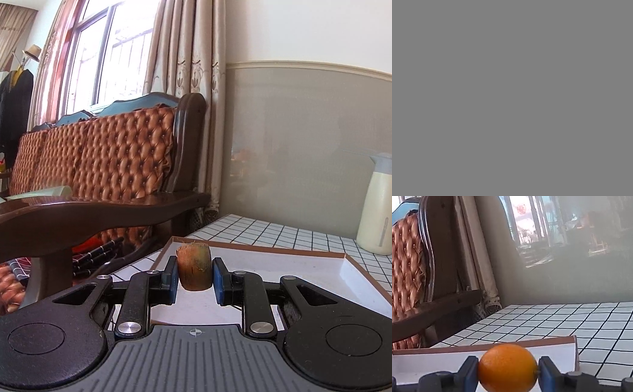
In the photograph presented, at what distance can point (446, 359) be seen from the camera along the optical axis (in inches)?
16.01

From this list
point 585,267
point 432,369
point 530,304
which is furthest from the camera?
point 530,304

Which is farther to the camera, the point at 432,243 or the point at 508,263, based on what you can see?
the point at 508,263

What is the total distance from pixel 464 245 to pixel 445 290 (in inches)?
6.07

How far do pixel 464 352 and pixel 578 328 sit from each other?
221mm

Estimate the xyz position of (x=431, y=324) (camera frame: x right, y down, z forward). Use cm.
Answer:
(-20.1, 7.5, 63.6)

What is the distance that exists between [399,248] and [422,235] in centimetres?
12.8

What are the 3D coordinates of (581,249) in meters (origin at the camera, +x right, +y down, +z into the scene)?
(0.172, -0.110, 0.639)

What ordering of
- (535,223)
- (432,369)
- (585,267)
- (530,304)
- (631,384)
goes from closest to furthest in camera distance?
(631,384)
(432,369)
(585,267)
(535,223)
(530,304)

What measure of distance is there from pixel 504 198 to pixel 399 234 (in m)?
0.362

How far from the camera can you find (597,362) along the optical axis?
35.0 cm

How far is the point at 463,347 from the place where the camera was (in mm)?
396

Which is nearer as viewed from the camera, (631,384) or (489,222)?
(631,384)

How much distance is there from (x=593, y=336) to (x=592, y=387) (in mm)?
374

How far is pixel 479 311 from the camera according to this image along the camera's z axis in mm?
825

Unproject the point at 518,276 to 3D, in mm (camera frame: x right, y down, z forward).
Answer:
(17, -51, 782)

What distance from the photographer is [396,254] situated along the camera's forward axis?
80.5cm

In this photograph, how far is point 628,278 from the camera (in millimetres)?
584

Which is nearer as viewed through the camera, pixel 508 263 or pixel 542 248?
pixel 542 248

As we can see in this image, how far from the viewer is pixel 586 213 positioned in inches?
23.86

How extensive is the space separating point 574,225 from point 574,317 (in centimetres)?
23.4

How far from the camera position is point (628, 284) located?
0.586 meters

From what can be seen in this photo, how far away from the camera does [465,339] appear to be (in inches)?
22.24
